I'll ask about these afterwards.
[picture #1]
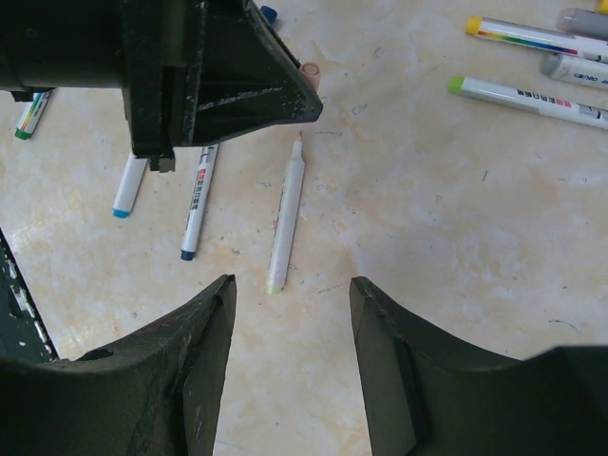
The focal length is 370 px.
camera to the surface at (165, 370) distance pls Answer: 0.069 m.
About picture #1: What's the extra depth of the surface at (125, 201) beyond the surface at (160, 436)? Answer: 0.215 m.
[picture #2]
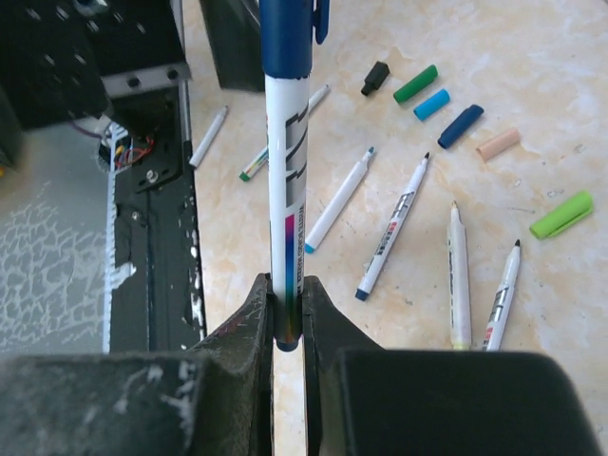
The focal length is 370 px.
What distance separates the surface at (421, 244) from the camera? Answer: 0.294 m.
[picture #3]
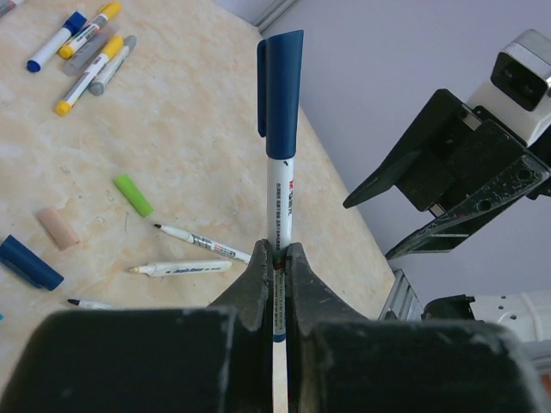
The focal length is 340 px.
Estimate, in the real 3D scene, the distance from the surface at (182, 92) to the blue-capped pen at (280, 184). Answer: 0.377 m.
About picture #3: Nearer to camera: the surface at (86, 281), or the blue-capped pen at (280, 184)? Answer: The blue-capped pen at (280, 184).
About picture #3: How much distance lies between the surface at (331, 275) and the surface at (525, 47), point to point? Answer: 0.390 m.
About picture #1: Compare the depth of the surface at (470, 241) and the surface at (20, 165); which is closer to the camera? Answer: The surface at (470, 241).
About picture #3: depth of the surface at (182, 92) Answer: 0.445 m.
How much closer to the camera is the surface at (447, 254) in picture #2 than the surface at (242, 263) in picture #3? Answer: 0.096 m.
